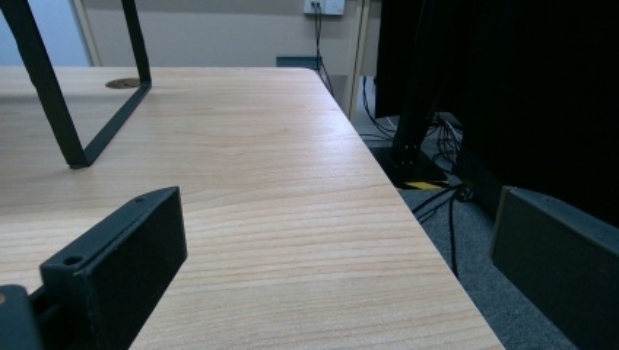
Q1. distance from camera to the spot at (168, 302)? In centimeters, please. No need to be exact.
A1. 16

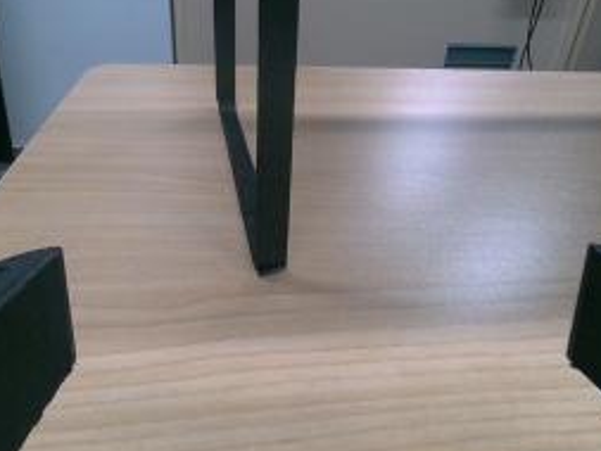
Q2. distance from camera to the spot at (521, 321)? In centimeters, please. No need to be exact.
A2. 21

